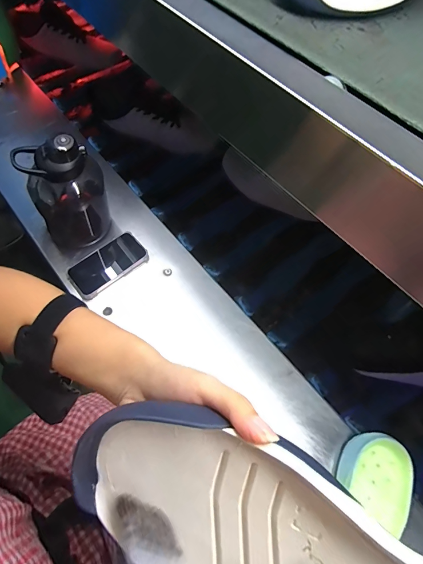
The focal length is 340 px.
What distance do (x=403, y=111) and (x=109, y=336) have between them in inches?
12.24

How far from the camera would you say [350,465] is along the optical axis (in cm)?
54.3

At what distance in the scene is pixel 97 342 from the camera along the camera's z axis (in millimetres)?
268

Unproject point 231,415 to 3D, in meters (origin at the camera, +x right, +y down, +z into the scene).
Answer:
(0.009, 0.079, 0.215)

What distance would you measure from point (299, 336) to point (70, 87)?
104.0 centimetres

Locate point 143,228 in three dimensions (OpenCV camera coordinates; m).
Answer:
(-0.151, -0.115, 0.700)

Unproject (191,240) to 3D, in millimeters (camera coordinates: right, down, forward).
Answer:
(-53, -97, 768)

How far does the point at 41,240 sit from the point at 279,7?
54.9 centimetres

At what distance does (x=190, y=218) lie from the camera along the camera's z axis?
0.787 metres

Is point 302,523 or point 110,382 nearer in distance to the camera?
point 302,523

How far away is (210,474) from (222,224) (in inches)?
24.39

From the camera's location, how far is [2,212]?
112.6 cm

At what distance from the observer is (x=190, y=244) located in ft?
2.509

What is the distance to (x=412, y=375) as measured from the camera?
0.619 meters

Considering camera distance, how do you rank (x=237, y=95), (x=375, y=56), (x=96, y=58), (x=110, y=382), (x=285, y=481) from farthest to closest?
(x=96, y=58) → (x=237, y=95) → (x=375, y=56) → (x=110, y=382) → (x=285, y=481)

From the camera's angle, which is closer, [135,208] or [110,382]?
[110,382]

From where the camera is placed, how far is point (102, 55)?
1.008 meters

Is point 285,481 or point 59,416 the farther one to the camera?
point 59,416

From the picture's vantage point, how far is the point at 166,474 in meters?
0.232

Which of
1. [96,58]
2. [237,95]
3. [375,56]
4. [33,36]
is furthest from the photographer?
[96,58]

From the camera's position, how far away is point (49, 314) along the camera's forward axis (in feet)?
0.904

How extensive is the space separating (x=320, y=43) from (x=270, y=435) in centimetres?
36.1

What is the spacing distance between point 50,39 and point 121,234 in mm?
723
